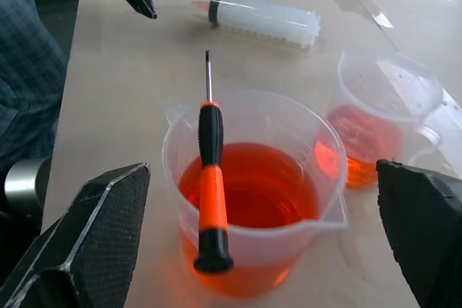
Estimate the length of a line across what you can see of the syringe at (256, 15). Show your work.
Physical size ≈ 3.7 cm
Edges: (253, 34), (260, 1)
Size in the image = √((260 - 253)² + (34 - 1)²) = 34 px
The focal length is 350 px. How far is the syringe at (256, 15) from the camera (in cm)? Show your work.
Distance = focal length × physical size / size in the image = 350 × 3.7 / 34 = 38.1 cm
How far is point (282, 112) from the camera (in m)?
0.214
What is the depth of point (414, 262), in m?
0.081
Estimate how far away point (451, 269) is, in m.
0.068
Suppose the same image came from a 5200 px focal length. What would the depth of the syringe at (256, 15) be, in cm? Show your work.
Distance = focal length × physical size / size in the image = 5200 × 3.7 / 34 = 565.9 cm
